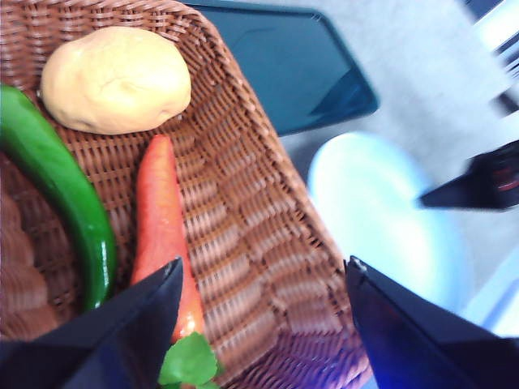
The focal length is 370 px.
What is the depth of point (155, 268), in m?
0.21
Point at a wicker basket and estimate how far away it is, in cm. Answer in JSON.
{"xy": [243, 203], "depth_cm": 28.1}
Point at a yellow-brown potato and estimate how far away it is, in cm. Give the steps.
Location: (115, 78)
Endpoints: (115, 26), (115, 134)
Size in pixels = 134 - 26 = 108 px
Real size ≈ 6.7 cm
Distance = focal length × real size / size in pixels = 370 × 6.7 / 108 = 23.0 cm
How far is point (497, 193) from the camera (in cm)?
32.4
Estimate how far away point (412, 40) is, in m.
0.63
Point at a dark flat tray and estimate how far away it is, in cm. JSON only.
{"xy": [300, 65], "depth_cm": 43.1}
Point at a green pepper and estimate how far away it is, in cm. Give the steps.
Location: (56, 179)
Endpoints: (4, 84), (110, 291)
Size in pixels = √((110 - 4)² + (291 - 84)²) = 233 px
Real size ≈ 13.0 cm
Distance = focal length × real size / size in pixels = 370 × 13.0 / 233 = 20.6 cm
